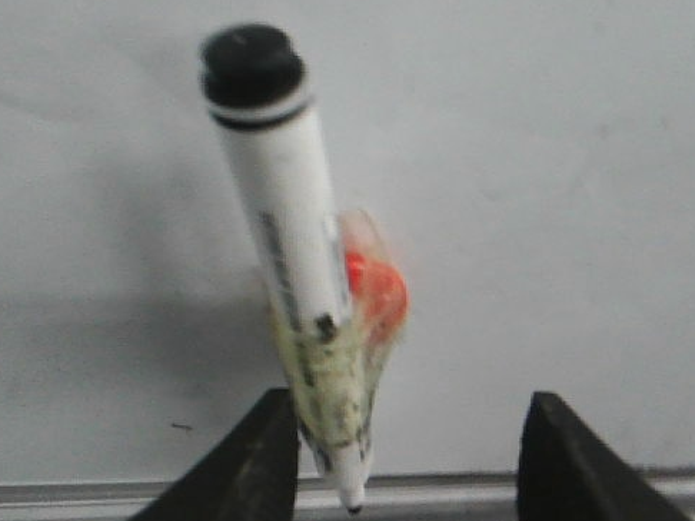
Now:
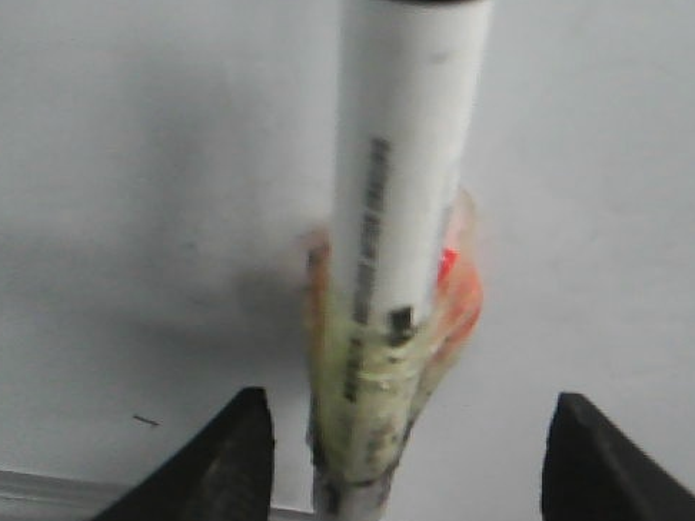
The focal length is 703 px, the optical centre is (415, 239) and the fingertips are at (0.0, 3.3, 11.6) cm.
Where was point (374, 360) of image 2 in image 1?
[315, 355]
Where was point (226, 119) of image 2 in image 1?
[177, 200]
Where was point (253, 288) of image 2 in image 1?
[232, 313]
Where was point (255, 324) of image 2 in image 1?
[240, 339]
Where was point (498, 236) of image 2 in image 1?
[406, 236]
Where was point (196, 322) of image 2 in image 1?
[197, 347]
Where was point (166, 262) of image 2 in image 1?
[162, 307]
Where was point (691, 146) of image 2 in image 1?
[531, 140]
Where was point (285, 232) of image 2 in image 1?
[243, 269]
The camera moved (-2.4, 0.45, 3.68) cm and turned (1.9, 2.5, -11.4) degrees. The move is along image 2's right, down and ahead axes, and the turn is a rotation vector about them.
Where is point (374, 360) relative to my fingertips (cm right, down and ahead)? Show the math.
Same point in image 1: (315, 355)
Lens distortion: small
Corrected for the turn = (315, 355) rotated by (-1.9, -2.5, 11.4) degrees = (259, 354)
Disparity in x = 259 - 374 = -115 px
Pixels from centre = 259 - 415 = -156 px
Depth = (focal length · move right - pixels from centre · move ahead) / disparity = (703 · (-2.4) - (-156) · 3.68) / (-115) = (-1687.2 - (-574.08)) / (-115) = -1113.12 / (-115) = 9.7 cm
Right of the camera = (x - centre x) · depth / focal length = (374 - 415) · 9.7 / 703 = -0.6 cm
Down from the camera = (y - centre y) · depth / focal length = (360 - 239) · 9.7 / 703 = 1.7 cm
From the fingertips = (right, down, depth) - fingertips = (-0.6, 1.7, 9.7) - (0.0, 3.3, 11.6) = (-0.6, -1.6, -1.9) cm
If I closed now, would that point be between the fingertips? no
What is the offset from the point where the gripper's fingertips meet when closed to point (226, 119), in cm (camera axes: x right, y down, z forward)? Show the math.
Same point in image 1: (177, 200)
Lens distortion: small
Corrected for the turn = (177, 200) rotated by (-1.9, -2.5, 11.4) degrees = (153, 173)
Disparity in x = 153 - 226 = -73 px
Pixels from centre = 153 - 415 = -262 px
Depth = (focal length · move right - pixels from centre · move ahead) / disparity = (703 · (-2.4) - (-262) · 3.68) / (-73) = (-1687.2 - (-964.16)) / (-73) = -723.04 / (-73) = 9.9 cm
Right of the camera = (x - centre x) · depth / focal length = (226 - 415) · 9.9 / 703 = -2.7 cm
Down from the camera = (y - centre y) · depth / focal length = (119 - 239) · 9.9 / 703 = -1.7 cm
From the fingertips = (right, down, depth) - fingertips = (-2.7, -1.7, 9.9) - (0.0, 3.3, 11.6) = (-2.7, -5.0, -1.7) cm
If I closed now, would that point be between the fingertips? no
